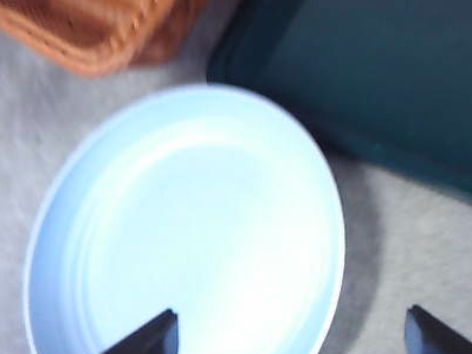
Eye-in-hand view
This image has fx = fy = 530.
Considering only the vertical axis of the image, is the plate at (188, 262) down or up from the tray at (471, 56)?
down
Would the tray at (471, 56) need to be nudged right or left to be horizontally centred in the image?
left
The plate at (188, 262) is the target. Which way does the tray at (471, 56) have to move in the image to reach it, right or left?
left
